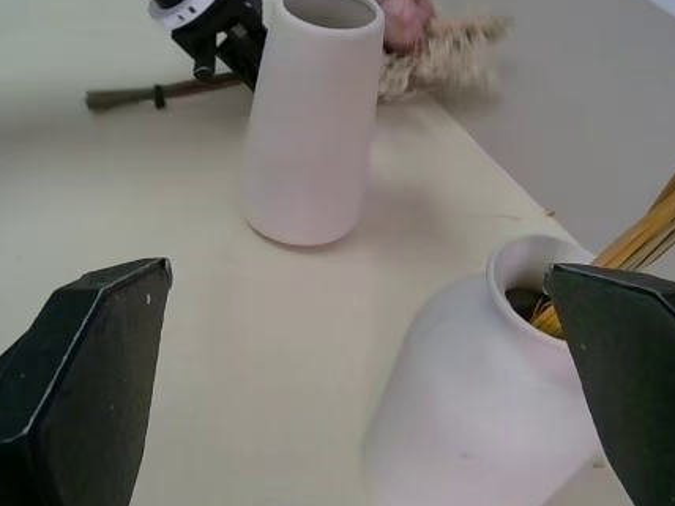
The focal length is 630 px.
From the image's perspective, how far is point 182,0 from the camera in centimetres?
39.9

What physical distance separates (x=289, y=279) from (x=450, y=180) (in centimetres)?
16.0

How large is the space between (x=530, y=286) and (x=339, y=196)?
158 millimetres

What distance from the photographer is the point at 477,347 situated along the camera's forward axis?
0.680 feet

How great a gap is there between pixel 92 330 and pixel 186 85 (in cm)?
43.8

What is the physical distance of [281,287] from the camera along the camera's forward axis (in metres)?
0.364

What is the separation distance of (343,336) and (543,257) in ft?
0.499

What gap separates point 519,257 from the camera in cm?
22.1

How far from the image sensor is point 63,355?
0.213 ft

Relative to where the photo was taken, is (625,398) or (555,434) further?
(555,434)

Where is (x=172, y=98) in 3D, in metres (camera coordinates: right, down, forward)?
(-0.126, -0.118, 0.462)

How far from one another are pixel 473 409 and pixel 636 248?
0.083 meters

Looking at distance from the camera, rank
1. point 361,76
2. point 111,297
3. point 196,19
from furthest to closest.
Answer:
point 196,19, point 361,76, point 111,297

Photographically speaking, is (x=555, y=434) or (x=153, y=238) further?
(x=153, y=238)

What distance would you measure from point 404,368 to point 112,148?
0.275 m

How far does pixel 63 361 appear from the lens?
0.211ft

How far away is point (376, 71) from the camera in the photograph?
1.069 feet

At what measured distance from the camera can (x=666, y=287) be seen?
8.1cm

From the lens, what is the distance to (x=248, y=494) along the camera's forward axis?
0.919 ft

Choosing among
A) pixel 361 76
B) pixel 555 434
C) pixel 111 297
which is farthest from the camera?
pixel 361 76

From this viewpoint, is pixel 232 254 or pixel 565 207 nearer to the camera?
pixel 232 254

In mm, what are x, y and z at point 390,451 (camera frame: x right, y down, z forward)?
(21, 78, 251)

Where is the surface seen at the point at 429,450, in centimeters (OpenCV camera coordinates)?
(3.3, 7.0, 22.8)
